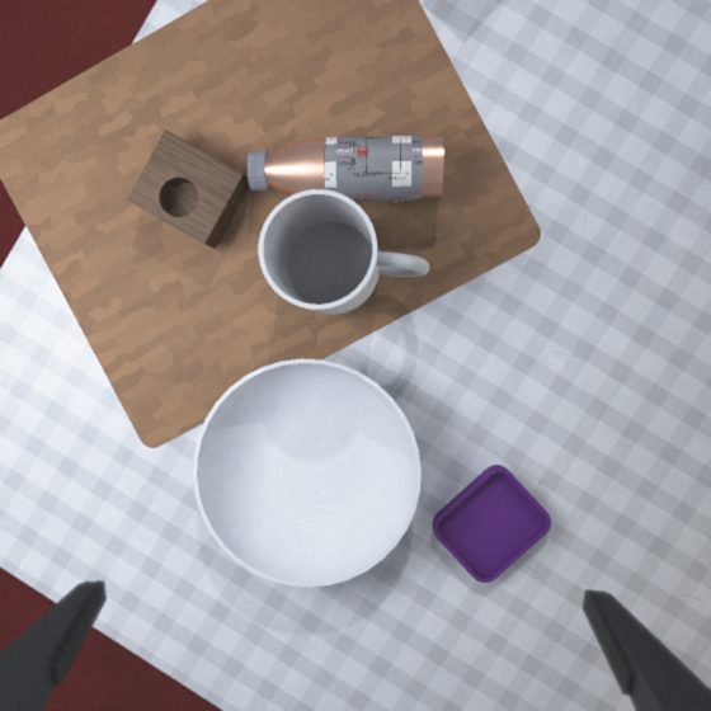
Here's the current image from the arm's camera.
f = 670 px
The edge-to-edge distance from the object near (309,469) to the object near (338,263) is 4 cm.
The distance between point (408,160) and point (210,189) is 15 cm.
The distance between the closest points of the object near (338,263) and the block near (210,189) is 5 cm.
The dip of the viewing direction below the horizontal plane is 87 deg.
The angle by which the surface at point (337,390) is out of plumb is 51 deg.
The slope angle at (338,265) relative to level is 0 deg.
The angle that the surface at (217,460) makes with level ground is 51 deg.
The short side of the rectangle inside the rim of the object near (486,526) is 6 cm.
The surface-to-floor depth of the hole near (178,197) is 2 cm.
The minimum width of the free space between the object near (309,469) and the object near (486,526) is 3 cm.
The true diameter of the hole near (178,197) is 3 cm.
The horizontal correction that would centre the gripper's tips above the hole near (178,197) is 22 cm.
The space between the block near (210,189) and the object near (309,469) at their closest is 11 cm.
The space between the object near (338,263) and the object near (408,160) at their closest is 1 cm.
